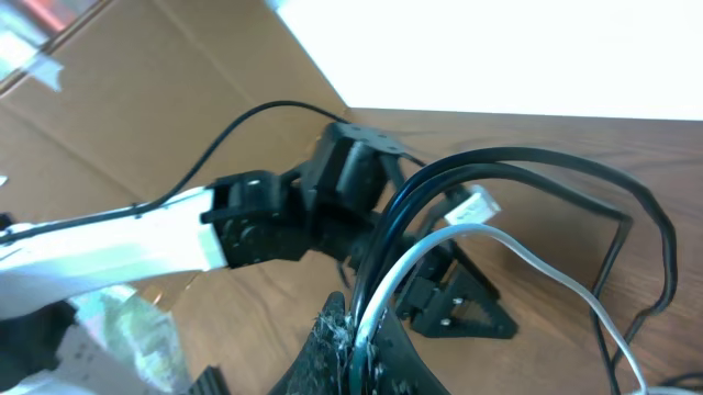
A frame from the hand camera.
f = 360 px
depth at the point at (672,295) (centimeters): 36.8
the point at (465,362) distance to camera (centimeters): 44.5
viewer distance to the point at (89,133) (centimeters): 81.1
